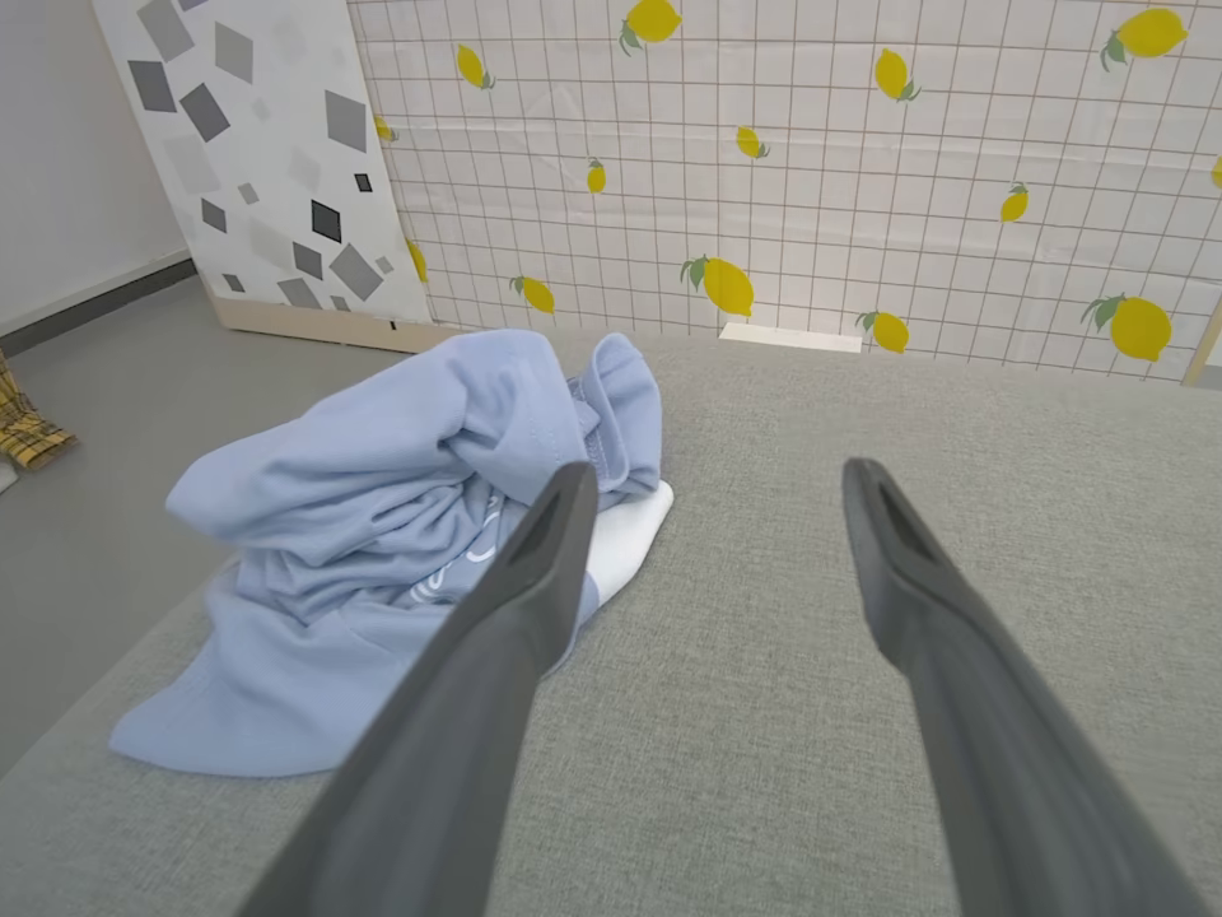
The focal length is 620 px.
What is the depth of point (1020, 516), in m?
0.30
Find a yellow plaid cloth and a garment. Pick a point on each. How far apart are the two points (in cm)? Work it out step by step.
Yellow plaid cloth: at (4, 424), depth ≈ 91.6 cm
Garment: at (367, 501), depth ≈ 23.2 cm
Difference in the image plane ≈ 95.8 cm
Depth difference = 91.6 - 23.2 = 68.4 cm
Straight-line distance = √(difference in the image plane² + depth difference²) = √(95.8² + 68.4²) = 117.7 cm
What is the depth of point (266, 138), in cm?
102.9
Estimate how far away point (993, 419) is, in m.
0.37
